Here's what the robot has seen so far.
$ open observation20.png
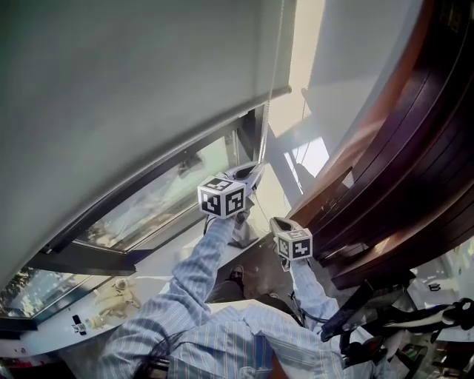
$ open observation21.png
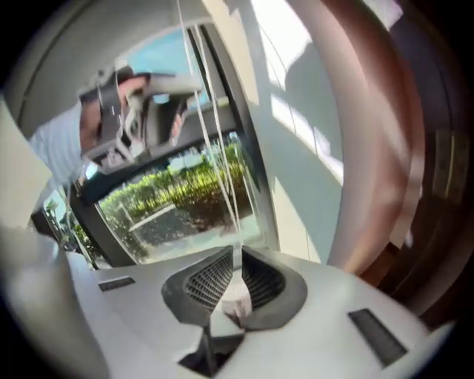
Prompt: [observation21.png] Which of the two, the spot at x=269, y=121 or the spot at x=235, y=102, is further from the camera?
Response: the spot at x=235, y=102

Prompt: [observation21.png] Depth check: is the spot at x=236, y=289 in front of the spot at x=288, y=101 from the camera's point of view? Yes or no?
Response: no

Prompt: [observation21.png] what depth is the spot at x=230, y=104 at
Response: 28.5 cm

